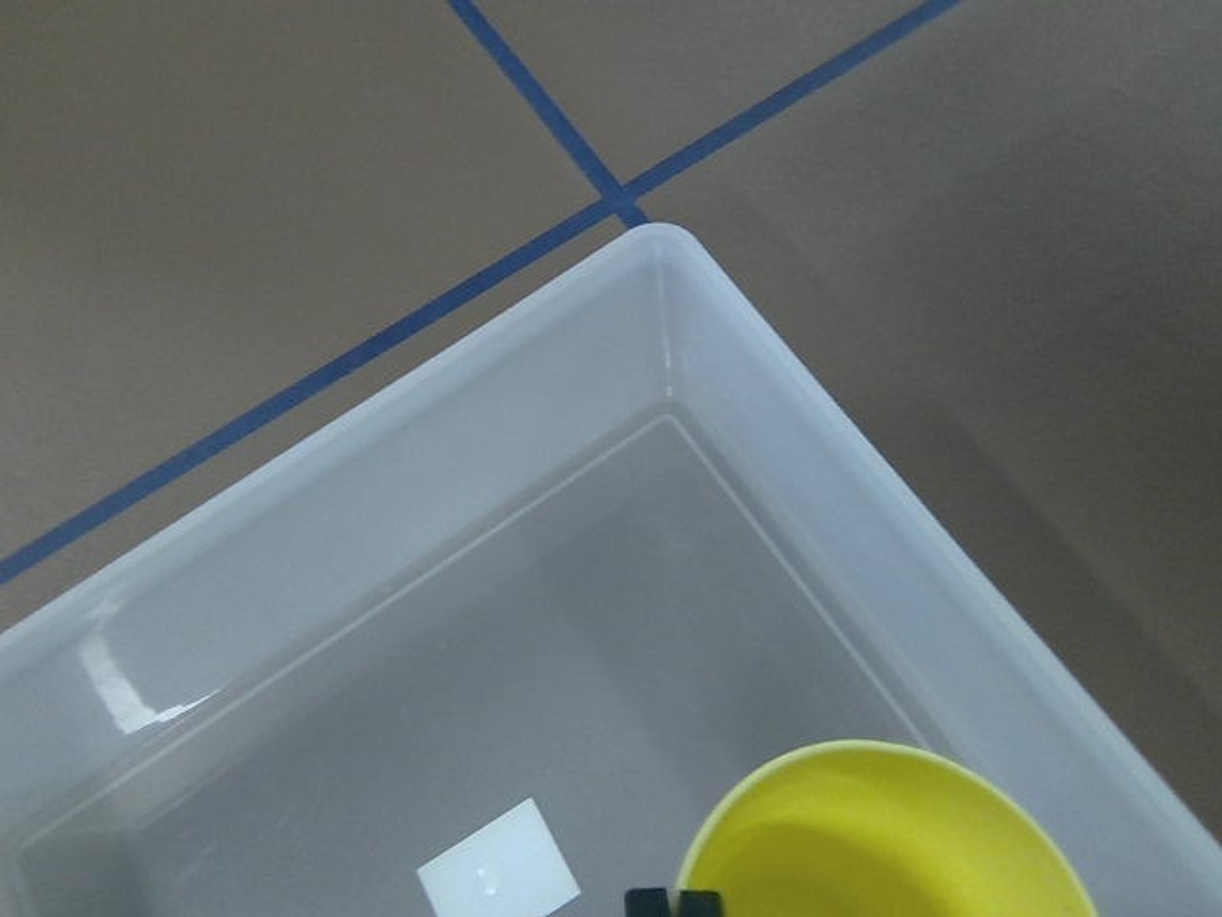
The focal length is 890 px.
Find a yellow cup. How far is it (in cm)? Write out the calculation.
Position in the image: (879, 839)
Edge pixels: (701, 829), (1041, 829)
Span in the image = 1041 - 701 = 340 px
Physical span ≈ 7.4 cm
Distance = focal length * physical span / span in the image = 890 * 7.4 / 340 = 19.4 cm
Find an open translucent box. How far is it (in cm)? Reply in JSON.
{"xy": [802, 438], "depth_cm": 26.4}
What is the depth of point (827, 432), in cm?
24.3
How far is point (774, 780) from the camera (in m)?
0.198
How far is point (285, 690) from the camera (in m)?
0.326
